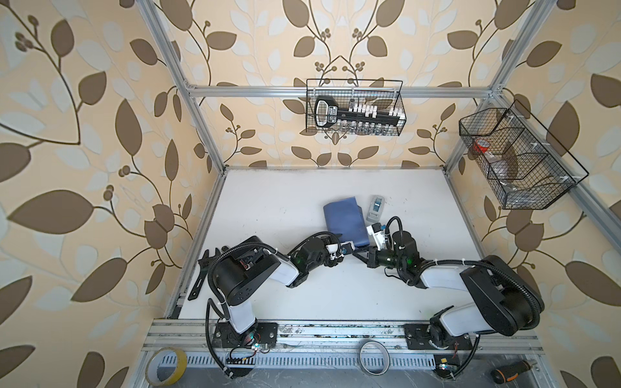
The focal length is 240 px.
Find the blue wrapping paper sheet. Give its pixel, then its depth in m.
(345, 218), 0.953 m
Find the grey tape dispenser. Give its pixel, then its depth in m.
(376, 206), 1.020 m
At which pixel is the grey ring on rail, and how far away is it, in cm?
(385, 363), 71.4 cm
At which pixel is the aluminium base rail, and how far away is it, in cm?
(162, 335), 77.1 cm
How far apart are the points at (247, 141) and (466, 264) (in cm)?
99.5
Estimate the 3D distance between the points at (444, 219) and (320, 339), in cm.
70.3
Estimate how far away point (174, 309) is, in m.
0.831
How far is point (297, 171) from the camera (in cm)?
122.5
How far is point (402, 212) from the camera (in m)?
1.060
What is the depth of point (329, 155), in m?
1.205
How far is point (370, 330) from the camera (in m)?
0.766
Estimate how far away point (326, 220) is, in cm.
97.6
